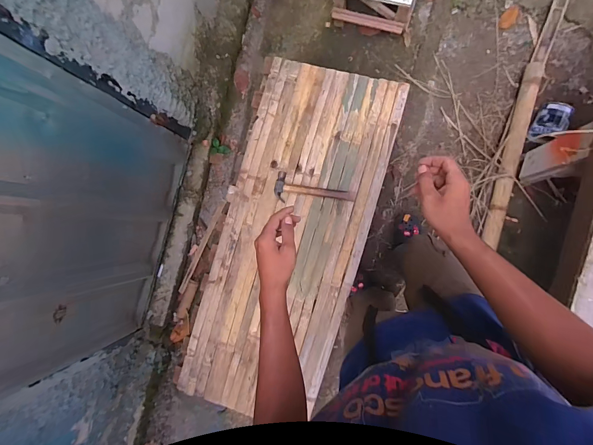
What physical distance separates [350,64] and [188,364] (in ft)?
4.397

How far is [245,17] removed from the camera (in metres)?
1.500

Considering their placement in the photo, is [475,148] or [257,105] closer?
[257,105]

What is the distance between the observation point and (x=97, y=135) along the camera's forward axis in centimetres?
98.0

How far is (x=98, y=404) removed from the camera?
131.9cm

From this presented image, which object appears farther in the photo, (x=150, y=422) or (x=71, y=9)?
(x=150, y=422)

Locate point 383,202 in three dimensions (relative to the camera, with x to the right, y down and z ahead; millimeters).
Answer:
(371, -85, 1428)

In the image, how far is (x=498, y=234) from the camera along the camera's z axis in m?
1.289

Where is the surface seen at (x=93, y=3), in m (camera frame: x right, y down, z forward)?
(-0.519, -0.559, 0.854)

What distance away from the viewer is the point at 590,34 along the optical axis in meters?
1.287

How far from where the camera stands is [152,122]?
3.903 feet

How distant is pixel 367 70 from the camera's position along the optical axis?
1.438m

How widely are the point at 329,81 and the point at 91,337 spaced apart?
3.770 feet

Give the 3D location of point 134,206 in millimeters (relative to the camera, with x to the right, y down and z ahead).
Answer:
(-589, -59, 1218)

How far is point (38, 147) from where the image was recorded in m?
0.803

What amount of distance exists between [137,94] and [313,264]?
2.582 ft

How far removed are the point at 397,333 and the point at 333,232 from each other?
1.537 ft

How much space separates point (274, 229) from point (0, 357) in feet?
2.726

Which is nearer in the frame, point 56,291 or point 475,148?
point 56,291

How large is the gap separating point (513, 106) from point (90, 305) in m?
1.706

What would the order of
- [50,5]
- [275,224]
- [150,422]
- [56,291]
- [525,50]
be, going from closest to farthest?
[275,224]
[50,5]
[56,291]
[525,50]
[150,422]

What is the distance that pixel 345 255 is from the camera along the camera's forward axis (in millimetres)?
1014

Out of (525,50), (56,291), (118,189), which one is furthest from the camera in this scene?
(525,50)
